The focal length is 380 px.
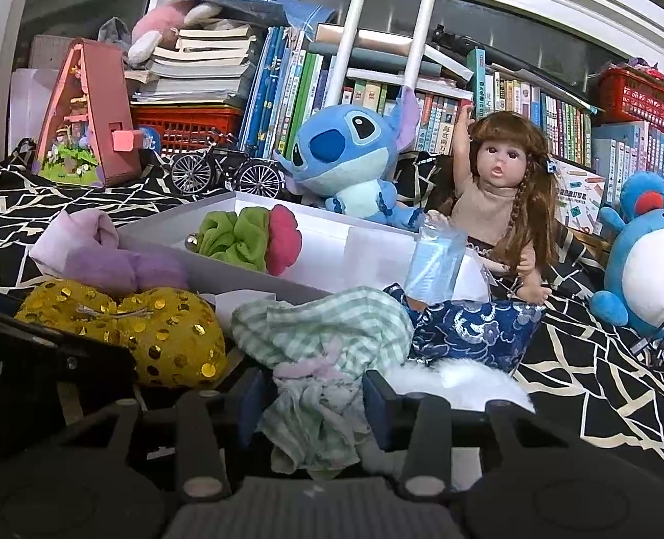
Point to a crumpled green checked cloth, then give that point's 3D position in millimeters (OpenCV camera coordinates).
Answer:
[320, 328], at (-4, 23, 147)

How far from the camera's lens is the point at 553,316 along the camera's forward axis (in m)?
0.374

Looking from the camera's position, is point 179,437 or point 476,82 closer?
point 179,437

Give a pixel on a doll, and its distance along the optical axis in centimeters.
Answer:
[499, 191], 44.6 centimeters

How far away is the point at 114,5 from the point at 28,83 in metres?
0.295

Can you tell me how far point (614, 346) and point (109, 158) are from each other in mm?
719

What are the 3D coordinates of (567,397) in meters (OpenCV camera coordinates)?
(0.172, 0.090, 0.226)

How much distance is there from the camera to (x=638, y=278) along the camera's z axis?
1.183 feet

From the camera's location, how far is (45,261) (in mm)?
215

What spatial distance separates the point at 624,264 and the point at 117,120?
779 mm

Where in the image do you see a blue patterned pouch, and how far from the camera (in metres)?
[473, 334], 0.177 metres

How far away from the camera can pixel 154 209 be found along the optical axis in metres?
0.432

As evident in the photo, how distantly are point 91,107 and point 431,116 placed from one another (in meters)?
0.529

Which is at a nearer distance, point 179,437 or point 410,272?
point 179,437

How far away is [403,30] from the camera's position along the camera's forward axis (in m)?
0.717

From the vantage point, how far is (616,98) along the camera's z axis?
490mm

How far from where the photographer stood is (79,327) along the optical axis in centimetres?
14.2

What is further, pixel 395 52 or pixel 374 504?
pixel 395 52

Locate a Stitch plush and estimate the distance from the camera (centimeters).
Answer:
(346,160), 46.0 centimeters

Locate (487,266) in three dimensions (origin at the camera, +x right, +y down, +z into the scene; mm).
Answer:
(196, -6, 453)

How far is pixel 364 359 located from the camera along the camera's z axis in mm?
140

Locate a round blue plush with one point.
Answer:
(662, 277)
